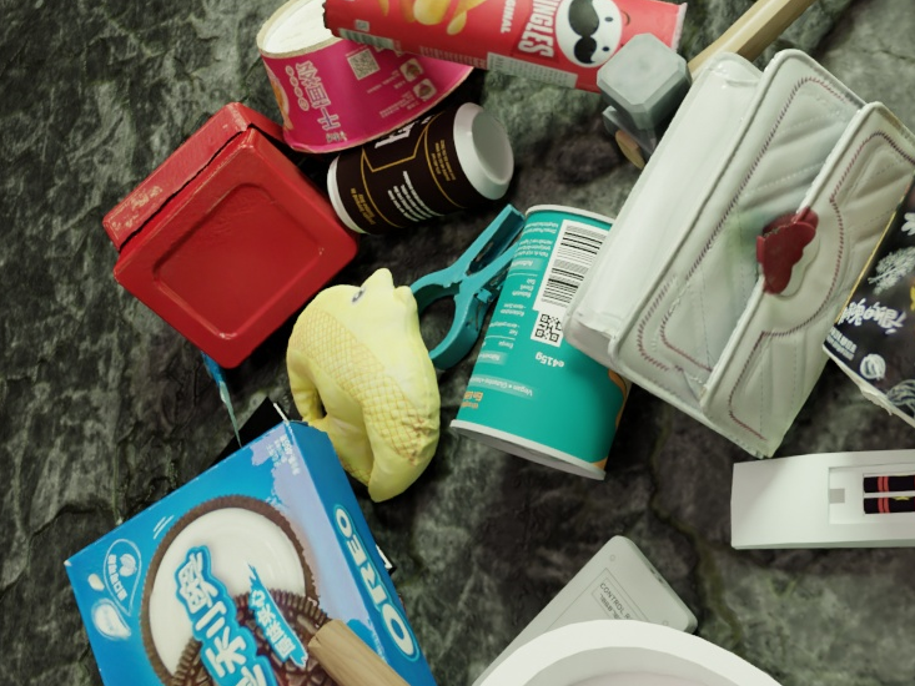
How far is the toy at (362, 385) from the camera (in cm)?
80.8
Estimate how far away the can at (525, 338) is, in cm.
71.4
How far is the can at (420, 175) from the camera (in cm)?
85.0
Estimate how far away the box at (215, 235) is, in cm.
89.9
